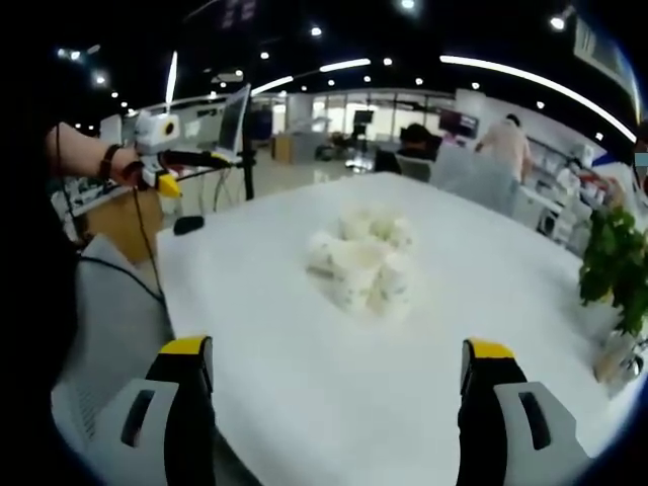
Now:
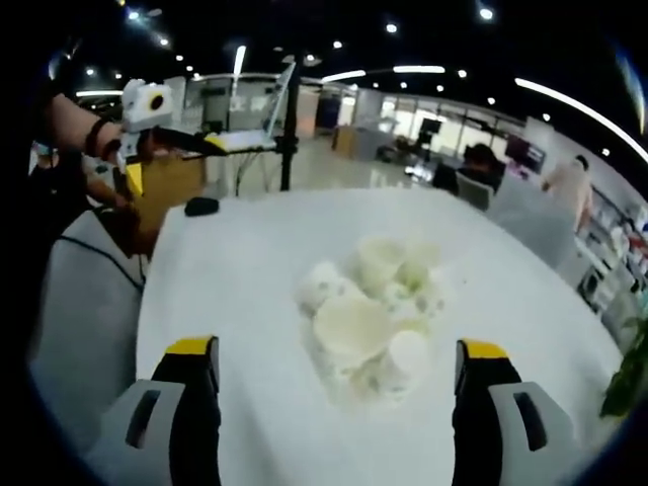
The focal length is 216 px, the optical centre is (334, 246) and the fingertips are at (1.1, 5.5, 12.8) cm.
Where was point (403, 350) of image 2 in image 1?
[395, 261]
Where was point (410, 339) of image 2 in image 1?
[396, 255]
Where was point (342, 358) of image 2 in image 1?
[358, 278]
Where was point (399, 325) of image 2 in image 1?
[386, 251]
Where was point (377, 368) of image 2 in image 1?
[382, 281]
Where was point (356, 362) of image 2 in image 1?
[368, 283]
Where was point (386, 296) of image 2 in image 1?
[368, 242]
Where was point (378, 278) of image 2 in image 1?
[358, 234]
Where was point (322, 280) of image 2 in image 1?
[323, 242]
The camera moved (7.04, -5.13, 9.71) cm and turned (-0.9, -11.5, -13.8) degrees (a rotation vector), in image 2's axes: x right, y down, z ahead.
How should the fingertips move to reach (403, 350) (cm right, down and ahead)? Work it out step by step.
Match in image 1: (395, 261)
Lens distortion: too large to triangulate
Estimated depth ≈ 17.0 cm
Right of the camera ≈ 6.2 cm
Down from the camera ≈ 9.3 cm
From the fingertips = (right, down, depth) − fingertips = (6.2, 9.3, 17.0) − (1.1, 5.5, 12.8) = (5.1, 3.8, 4.2) cm
Between the fingers? no
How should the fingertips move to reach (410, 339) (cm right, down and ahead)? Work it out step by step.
Match in image 1: (396, 255)
Lens distortion: too large to triangulate
Estimated depth ≈ 18.1 cm
Right of the camera ≈ 7.2 cm
Down from the camera ≈ 8.8 cm
From the fingertips = (right, down, depth) − fingertips = (7.2, 8.8, 18.1) − (1.1, 5.5, 12.8) = (6.1, 3.3, 5.3) cm
Between the fingers? no
